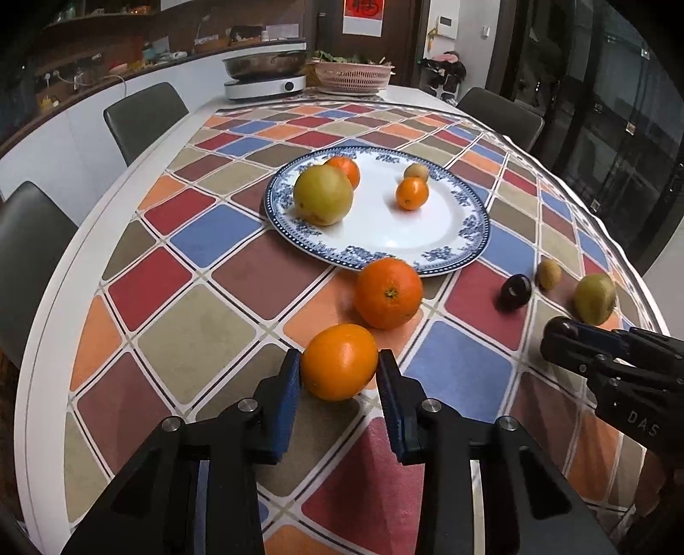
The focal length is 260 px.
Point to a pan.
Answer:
(265, 65)

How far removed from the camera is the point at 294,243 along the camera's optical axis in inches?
7.26

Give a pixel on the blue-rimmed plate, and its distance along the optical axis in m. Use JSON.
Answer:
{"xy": [448, 252], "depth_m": 0.192}

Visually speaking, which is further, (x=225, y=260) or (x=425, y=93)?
(x=425, y=93)

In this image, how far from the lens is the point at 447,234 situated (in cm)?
21.6

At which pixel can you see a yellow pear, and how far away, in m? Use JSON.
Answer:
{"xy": [322, 194], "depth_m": 0.184}

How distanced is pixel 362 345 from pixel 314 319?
0.060m

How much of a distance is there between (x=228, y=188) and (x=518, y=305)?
0.299 metres

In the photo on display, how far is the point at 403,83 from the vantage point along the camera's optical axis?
1753 mm

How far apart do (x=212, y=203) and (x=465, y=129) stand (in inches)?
22.89

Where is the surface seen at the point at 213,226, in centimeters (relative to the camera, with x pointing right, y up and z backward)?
(-11.5, 5.9, -21.6)

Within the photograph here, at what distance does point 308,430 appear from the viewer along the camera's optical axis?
0.398ft

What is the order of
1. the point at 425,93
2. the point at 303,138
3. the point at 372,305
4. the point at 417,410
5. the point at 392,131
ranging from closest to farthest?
the point at 417,410, the point at 372,305, the point at 303,138, the point at 392,131, the point at 425,93

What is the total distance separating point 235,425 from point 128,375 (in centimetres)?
12.5

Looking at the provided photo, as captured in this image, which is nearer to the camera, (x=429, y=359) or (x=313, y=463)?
(x=313, y=463)

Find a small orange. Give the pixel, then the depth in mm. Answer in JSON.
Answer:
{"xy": [340, 359], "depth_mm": 101}

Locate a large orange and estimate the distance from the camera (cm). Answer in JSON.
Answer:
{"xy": [388, 292], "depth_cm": 13.8}

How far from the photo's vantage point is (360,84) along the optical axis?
0.556 metres

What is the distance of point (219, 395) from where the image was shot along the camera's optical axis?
0.129 meters

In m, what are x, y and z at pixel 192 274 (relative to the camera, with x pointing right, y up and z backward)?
(-0.113, 0.012, -0.180)

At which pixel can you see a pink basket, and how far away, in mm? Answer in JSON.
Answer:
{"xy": [352, 75], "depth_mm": 524}

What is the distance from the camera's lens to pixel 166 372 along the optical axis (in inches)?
5.22

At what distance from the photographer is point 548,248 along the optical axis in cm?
22.8
